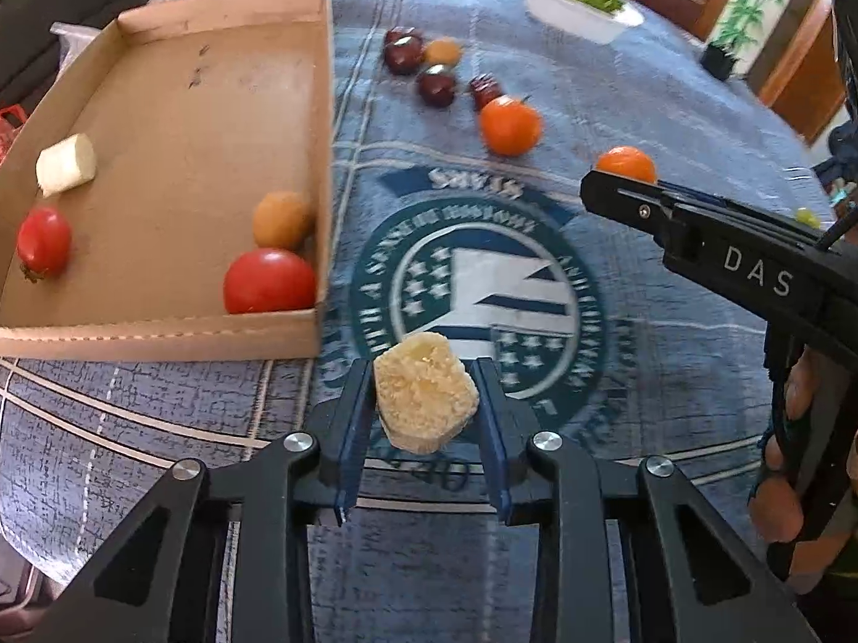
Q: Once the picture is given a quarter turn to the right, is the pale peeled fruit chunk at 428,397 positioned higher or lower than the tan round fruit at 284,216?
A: lower
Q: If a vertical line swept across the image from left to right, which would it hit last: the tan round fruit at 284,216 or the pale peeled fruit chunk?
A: the pale peeled fruit chunk
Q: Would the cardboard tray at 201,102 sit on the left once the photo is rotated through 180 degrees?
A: no
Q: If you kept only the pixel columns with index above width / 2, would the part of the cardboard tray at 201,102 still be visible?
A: no
